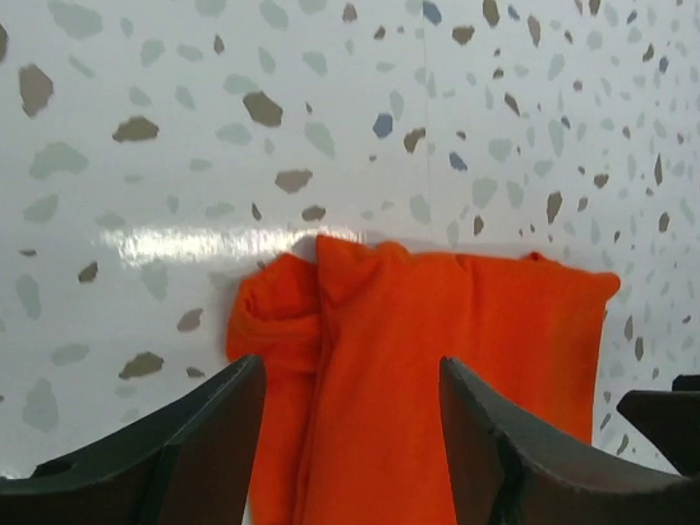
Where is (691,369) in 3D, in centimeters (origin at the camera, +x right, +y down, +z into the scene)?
(31.8, 9.9, 43.8)

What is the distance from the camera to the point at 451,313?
0.27 meters

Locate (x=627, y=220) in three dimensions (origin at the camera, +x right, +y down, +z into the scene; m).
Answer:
(0.227, -0.035, 0.394)

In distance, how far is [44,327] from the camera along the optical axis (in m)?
0.21

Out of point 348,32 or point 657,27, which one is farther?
point 657,27

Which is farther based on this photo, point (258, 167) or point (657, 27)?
point (657, 27)

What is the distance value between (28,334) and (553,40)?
36.8cm

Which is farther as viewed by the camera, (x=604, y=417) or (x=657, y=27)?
(x=657, y=27)

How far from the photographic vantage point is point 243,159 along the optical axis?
25.4 centimetres

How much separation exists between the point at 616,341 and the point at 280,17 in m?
0.34

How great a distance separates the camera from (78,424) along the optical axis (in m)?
0.22

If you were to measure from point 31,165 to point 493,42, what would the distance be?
0.28 m

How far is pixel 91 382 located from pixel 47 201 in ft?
0.26

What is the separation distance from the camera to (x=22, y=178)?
21.2cm

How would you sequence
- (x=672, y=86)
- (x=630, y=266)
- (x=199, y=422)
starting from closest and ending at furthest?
(x=199, y=422) < (x=630, y=266) < (x=672, y=86)

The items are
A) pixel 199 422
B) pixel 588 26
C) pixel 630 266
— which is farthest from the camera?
pixel 630 266

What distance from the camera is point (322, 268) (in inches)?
10.04

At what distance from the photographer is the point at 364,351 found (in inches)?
9.51

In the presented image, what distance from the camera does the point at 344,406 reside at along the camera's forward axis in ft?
0.79

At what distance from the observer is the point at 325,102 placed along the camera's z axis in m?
0.27

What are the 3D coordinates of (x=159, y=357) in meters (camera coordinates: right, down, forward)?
(-0.089, 0.044, 0.235)

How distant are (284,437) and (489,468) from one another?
0.18 meters
